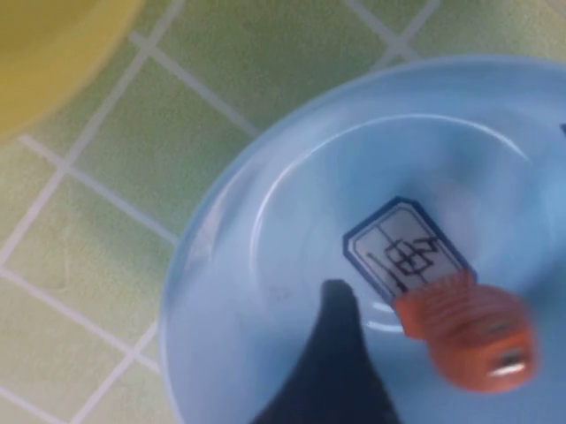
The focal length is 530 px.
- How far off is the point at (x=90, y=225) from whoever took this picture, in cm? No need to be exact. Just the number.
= 16
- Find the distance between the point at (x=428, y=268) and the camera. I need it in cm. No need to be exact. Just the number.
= 16
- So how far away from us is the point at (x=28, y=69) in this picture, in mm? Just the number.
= 136
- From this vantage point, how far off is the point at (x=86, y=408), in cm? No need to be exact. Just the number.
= 18
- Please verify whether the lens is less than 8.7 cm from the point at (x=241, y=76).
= No
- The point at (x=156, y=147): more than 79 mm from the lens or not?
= Yes
